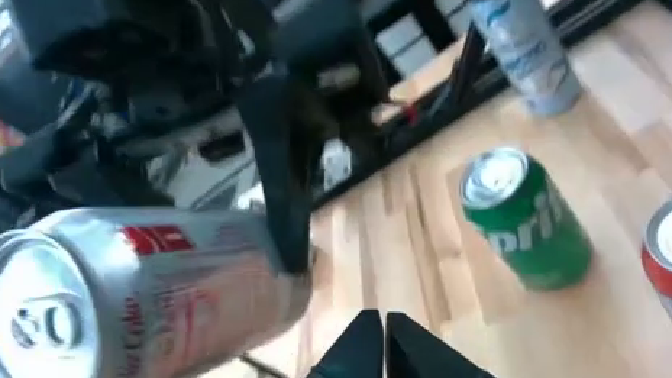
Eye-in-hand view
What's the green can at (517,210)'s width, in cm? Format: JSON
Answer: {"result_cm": 5.9}
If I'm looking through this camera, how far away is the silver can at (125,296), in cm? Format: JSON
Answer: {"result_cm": 13.0}
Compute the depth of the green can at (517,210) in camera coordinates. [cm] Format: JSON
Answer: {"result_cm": 32.5}
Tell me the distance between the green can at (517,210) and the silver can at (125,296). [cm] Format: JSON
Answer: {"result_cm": 27.1}
